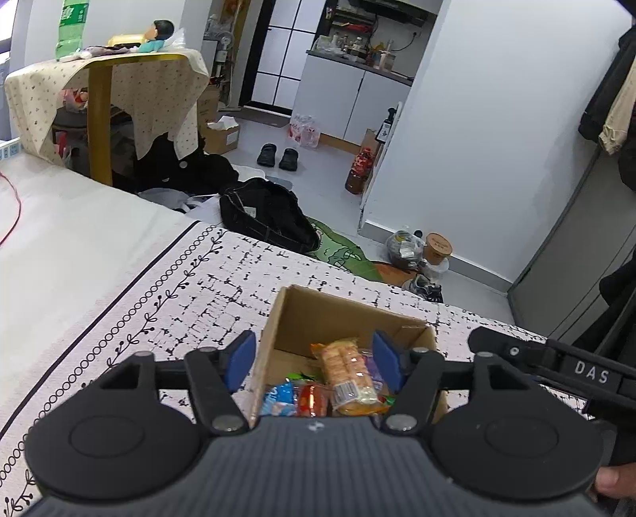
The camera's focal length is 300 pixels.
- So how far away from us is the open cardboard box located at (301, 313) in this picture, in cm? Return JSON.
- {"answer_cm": 28.3}
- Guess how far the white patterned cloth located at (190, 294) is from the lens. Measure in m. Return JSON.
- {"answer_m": 0.350}
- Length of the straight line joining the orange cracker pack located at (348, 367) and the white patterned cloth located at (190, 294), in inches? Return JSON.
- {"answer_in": 8.6}
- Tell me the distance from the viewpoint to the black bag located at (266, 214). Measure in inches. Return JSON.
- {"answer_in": 40.2}
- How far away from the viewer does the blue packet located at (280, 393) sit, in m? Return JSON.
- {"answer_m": 0.226}
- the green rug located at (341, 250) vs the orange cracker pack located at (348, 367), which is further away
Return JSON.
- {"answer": "green rug"}
